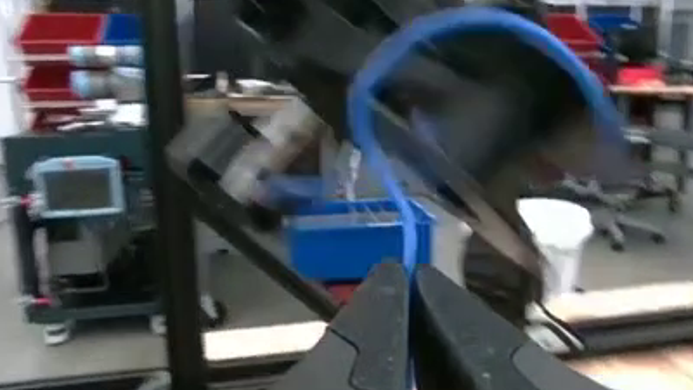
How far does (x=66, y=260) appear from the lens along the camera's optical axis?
2343mm

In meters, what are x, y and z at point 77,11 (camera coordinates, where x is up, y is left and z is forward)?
(1.226, 1.797, 3.736)

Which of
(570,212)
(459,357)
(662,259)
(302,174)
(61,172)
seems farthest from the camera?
(662,259)

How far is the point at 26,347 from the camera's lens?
7.441ft

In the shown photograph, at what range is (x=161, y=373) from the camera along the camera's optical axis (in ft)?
1.916

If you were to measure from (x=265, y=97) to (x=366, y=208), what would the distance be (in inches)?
24.51

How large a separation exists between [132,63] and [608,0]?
4207 millimetres

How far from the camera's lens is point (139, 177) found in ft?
7.419

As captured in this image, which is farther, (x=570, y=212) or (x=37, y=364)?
(x=37, y=364)

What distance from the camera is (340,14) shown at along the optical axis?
0.683 feet

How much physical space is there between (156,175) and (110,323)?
2191 mm

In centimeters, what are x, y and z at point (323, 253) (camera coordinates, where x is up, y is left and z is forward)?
(-21.4, 8.4, 204.9)

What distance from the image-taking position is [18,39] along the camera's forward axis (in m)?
3.524

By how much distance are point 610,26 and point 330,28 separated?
16.355ft

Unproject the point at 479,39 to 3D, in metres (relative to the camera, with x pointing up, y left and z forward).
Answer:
(0.045, -0.038, 0.161)

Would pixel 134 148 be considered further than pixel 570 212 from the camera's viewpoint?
Yes

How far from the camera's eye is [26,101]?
142.15 inches

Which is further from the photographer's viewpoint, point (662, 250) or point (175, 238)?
point (662, 250)

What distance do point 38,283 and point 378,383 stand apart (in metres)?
2.616

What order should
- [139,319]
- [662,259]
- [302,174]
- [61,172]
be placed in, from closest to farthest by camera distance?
[302,174] < [61,172] < [139,319] < [662,259]

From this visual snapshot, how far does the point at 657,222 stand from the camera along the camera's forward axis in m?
3.669

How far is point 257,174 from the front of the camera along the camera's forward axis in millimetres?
227

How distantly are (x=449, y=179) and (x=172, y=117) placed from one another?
39.5cm
